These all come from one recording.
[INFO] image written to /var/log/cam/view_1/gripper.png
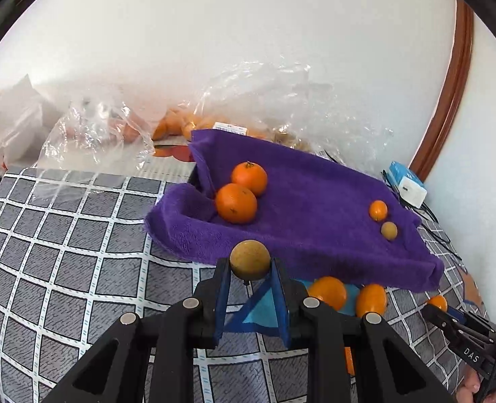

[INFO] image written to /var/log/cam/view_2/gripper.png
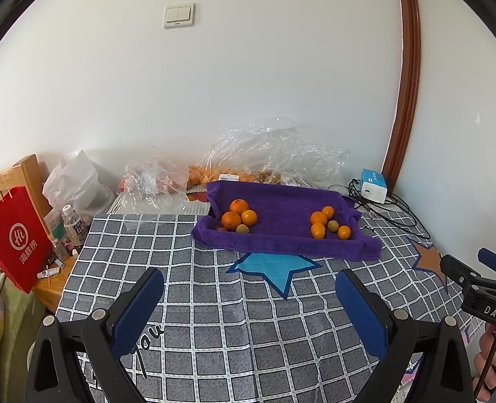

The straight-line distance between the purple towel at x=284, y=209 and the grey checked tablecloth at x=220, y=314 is 30.5 centimeters.
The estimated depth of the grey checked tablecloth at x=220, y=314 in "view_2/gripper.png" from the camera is 27.0 centimeters.
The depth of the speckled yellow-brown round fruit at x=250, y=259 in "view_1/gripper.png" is 11.1 centimeters.
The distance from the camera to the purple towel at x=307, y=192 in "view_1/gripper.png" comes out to 28.9 centimeters.
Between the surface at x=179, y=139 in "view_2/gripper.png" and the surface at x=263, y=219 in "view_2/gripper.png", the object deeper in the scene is the surface at x=179, y=139 in "view_2/gripper.png".
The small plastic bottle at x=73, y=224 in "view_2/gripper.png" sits 39.9 centimeters from the camera.
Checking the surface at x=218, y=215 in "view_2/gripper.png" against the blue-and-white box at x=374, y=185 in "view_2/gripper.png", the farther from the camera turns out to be the blue-and-white box at x=374, y=185 in "view_2/gripper.png".
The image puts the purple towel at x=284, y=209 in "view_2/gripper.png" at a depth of 50.5 centimeters.
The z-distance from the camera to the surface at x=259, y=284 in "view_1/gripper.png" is 16.0 centimeters.
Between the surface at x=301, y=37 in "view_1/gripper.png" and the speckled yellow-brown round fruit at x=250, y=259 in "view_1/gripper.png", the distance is 44.8 centimeters.
